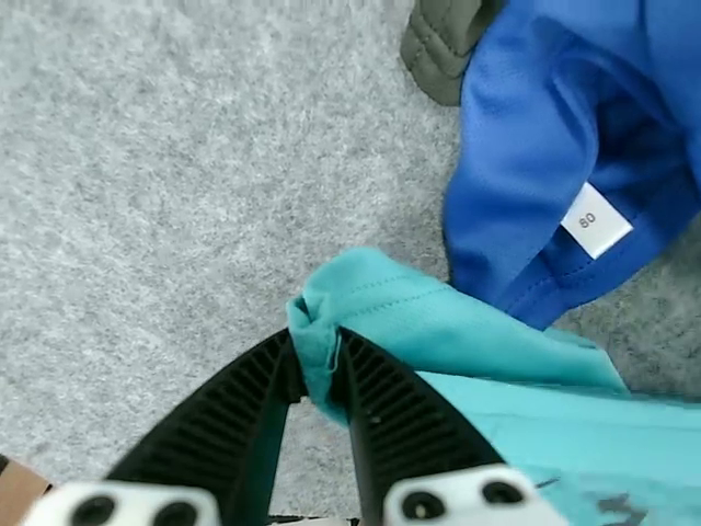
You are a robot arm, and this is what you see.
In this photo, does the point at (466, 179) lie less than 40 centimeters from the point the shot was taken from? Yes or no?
yes
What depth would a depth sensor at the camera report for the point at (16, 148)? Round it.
The depth at the point at (16, 148) is 16 centimeters.
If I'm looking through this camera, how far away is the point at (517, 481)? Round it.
The distance from the camera to the point at (517, 481) is 8 centimeters.
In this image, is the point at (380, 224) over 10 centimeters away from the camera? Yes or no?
yes
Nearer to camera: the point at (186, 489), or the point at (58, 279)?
Between the point at (186, 489) and the point at (58, 279), the lens is nearest to the point at (186, 489).
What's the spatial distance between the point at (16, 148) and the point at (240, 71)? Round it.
Taking depth into account, the point at (16, 148) and the point at (240, 71) are 7 centimeters apart.
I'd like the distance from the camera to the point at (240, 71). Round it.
The point at (240, 71) is at a depth of 15 centimeters.
